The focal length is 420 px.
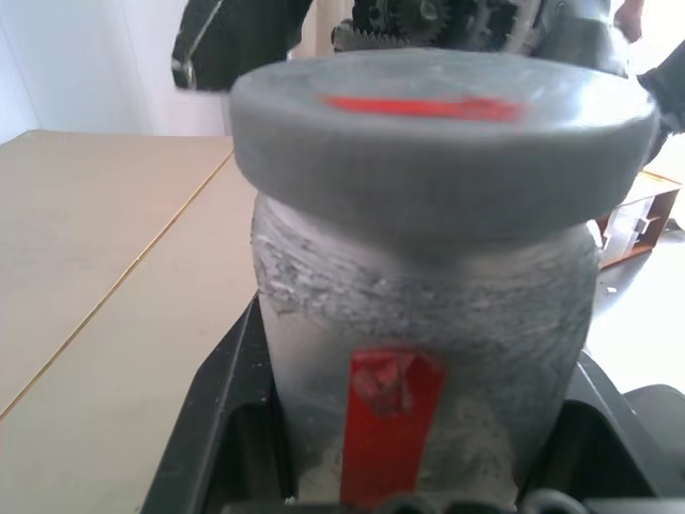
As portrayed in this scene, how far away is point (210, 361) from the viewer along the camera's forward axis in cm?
6.6

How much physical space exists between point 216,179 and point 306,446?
0.55m

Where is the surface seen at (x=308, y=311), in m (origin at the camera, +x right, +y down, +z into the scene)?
(-0.004, 0.007, 0.055)

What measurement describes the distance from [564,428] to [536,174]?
0.127ft

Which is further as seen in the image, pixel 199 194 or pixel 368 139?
pixel 199 194

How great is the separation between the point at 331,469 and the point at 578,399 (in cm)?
3.7

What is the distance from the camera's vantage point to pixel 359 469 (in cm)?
5.8

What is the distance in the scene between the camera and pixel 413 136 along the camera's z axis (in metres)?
0.05

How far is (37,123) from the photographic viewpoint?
0.80m

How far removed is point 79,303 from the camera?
1.139 feet

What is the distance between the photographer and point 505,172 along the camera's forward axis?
0.05m

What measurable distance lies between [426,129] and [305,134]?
15mm

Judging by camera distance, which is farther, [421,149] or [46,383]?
[46,383]

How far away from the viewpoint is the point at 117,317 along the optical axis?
33.4 cm

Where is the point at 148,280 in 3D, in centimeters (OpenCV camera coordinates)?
(-17.4, 1.9, 37.7)

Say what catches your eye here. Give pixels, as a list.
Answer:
- red strip (390, 418)

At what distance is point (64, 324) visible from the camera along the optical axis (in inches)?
12.84
